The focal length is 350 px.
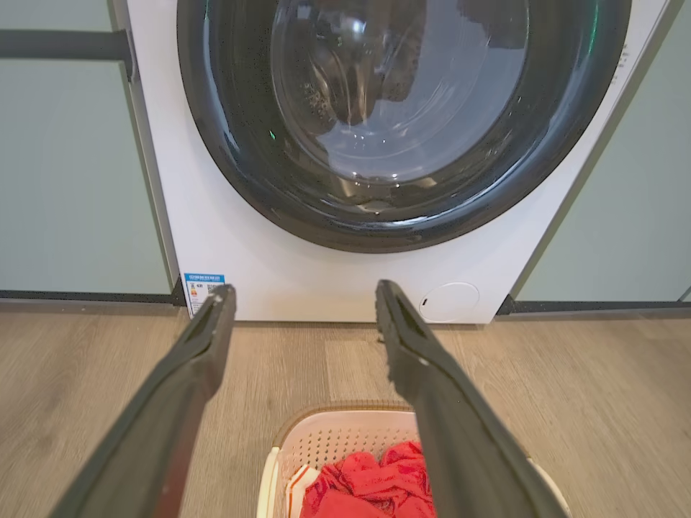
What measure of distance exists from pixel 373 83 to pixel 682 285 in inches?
32.23

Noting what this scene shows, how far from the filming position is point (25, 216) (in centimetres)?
47.7

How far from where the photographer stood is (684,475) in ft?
1.92

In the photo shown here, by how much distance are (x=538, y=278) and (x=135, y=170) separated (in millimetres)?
716

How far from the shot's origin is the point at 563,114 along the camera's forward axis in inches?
17.45

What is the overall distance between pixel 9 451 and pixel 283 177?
0.56 meters

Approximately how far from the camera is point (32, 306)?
25.92 inches

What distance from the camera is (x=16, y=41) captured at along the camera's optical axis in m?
0.34

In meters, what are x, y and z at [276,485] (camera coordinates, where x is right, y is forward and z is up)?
(-0.071, 0.361, -0.233)

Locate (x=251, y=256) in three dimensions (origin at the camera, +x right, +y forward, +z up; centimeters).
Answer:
(-15.2, 56.0, 0.4)

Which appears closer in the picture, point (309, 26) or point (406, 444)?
point (309, 26)

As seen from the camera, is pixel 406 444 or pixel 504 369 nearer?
pixel 406 444

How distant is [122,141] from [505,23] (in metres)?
0.48

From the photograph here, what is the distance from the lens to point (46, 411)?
51.0cm

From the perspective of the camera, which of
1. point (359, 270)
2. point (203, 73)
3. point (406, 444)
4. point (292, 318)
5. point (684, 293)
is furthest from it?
point (684, 293)

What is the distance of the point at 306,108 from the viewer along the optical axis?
17.50 inches

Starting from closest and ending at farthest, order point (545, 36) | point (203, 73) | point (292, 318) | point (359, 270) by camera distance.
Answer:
point (203, 73)
point (545, 36)
point (359, 270)
point (292, 318)

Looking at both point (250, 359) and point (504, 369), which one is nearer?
point (250, 359)

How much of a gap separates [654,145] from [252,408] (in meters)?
0.74

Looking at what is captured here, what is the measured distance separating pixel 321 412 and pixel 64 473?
377 millimetres

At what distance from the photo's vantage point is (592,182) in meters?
0.57

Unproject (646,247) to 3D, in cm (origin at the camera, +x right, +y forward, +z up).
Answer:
(56.3, 69.2, 2.1)

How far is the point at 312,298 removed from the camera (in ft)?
2.10
